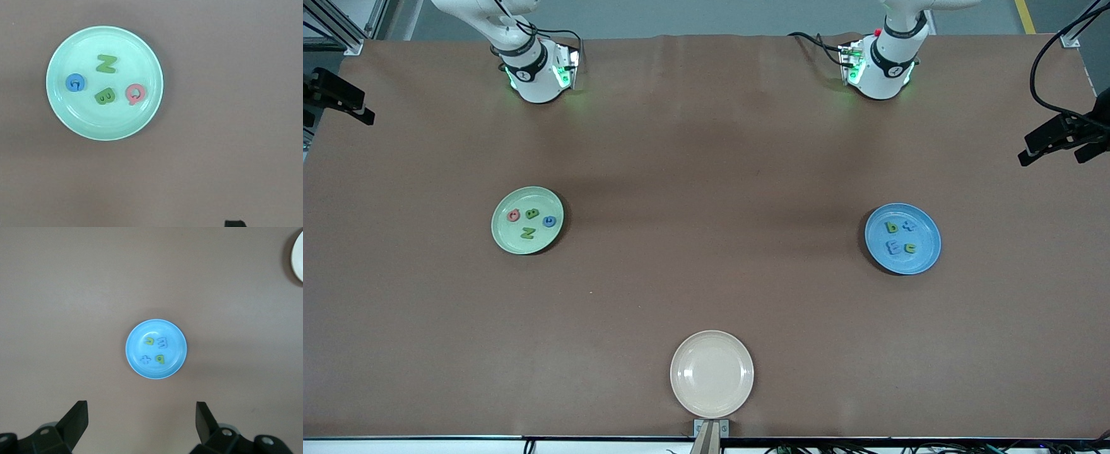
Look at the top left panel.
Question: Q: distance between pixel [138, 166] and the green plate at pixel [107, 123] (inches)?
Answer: 3.9 inches

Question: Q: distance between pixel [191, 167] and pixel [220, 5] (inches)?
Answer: 11.6 inches

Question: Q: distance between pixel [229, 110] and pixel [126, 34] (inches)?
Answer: 8.9 inches

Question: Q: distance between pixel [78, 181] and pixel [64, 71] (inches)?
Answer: 8.3 inches

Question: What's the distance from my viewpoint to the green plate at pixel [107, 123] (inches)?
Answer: 26.6 inches

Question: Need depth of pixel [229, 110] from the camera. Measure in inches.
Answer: 26.8 inches

